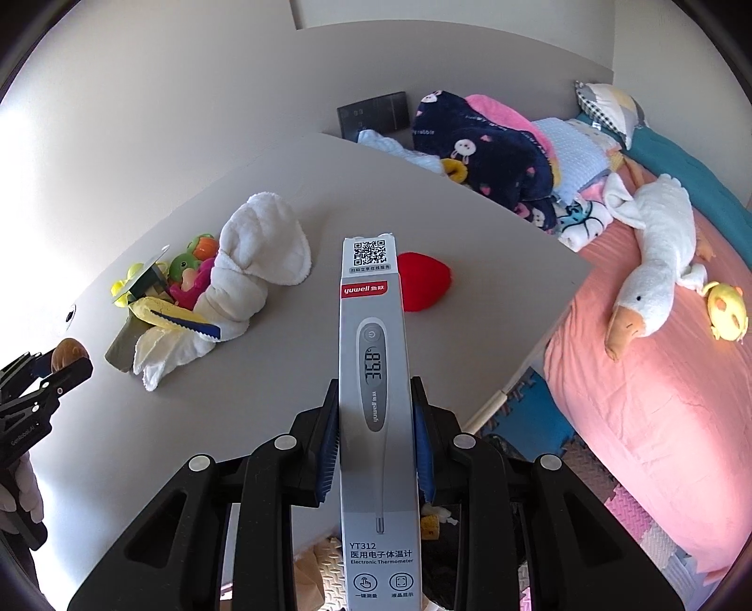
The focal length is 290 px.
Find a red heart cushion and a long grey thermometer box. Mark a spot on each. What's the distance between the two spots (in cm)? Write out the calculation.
Red heart cushion: at (423, 286), depth: about 19.4 cm
Long grey thermometer box: at (373, 356), depth: about 10.6 cm
Difference in the image plane: about 4.8 cm
Depth difference = 19.4 - 10.6 = 8.8 cm
Straight-line distance = sqrt(difference in the image plane^2 + depth difference^2) = sqrt(4.8^2 + 8.8^2) = 10.0 cm
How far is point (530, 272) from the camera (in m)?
0.214
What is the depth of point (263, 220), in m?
0.209
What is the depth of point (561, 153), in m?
0.558
